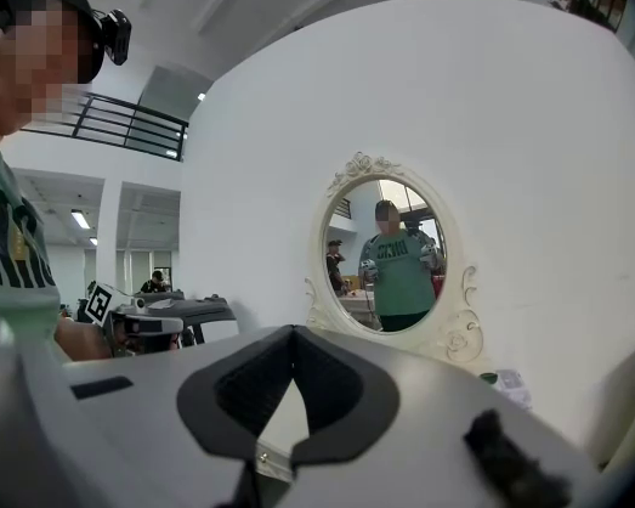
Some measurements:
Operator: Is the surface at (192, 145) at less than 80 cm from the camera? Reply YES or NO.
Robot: NO
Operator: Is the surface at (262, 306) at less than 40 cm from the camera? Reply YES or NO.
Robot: NO
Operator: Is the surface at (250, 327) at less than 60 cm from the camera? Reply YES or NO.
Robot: NO
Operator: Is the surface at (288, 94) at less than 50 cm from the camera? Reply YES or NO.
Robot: NO
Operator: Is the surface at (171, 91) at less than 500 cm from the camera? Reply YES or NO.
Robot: YES
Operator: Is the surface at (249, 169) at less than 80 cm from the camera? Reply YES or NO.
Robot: NO
